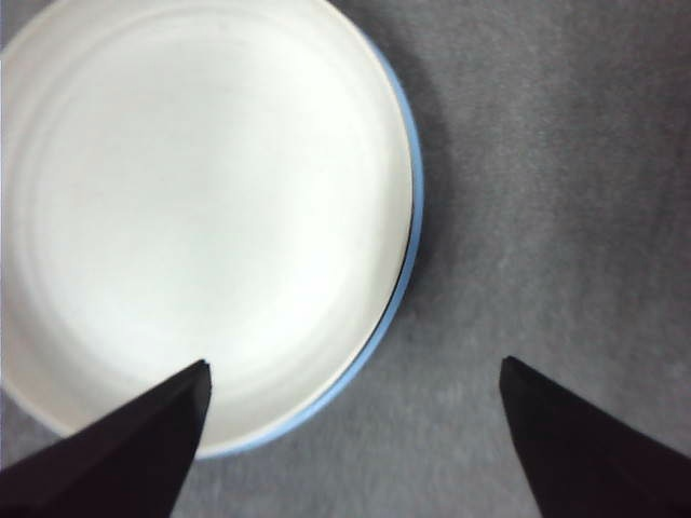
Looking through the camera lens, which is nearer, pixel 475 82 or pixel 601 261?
pixel 601 261

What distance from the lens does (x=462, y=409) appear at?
193mm

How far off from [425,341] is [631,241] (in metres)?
0.09

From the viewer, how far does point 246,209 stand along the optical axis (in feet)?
0.73

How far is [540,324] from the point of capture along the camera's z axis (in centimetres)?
18.9

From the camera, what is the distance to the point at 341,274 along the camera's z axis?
20.5 cm

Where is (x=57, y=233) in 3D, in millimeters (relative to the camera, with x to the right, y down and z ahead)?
(-143, -12, 237)

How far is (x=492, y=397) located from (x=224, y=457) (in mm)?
119

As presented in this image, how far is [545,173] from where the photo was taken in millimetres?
195

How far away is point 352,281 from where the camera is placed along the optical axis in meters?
0.20

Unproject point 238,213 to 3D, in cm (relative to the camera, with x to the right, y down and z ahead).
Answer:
(-5.3, -2.0, 22.3)

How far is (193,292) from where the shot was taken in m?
0.22

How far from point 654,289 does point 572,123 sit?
2.80 inches

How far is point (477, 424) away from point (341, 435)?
0.06 m

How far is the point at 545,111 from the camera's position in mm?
198

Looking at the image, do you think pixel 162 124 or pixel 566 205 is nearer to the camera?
pixel 566 205

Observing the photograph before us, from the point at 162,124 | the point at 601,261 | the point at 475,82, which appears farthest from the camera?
the point at 162,124

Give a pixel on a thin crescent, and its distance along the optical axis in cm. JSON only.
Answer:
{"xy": [419, 200], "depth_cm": 18.3}
